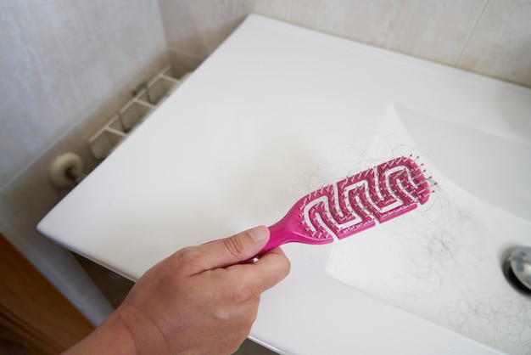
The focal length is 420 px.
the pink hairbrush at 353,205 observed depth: 380 mm.
